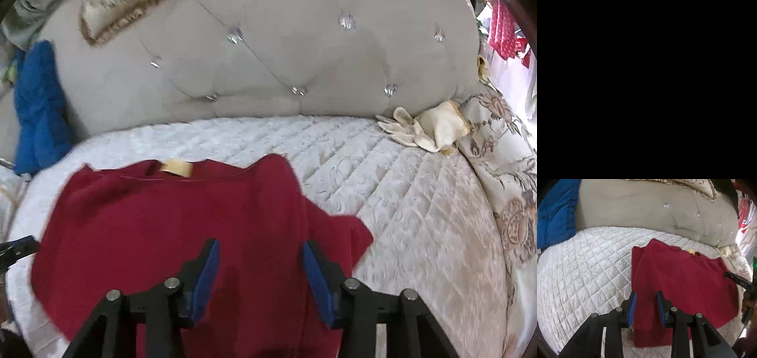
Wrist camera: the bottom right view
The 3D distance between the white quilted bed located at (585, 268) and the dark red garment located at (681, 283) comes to 24.5cm.
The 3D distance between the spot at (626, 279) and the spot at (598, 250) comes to 14.3cm.
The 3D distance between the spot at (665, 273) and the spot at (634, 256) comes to 7.6cm.
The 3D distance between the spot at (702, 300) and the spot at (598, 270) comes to 26.1cm.
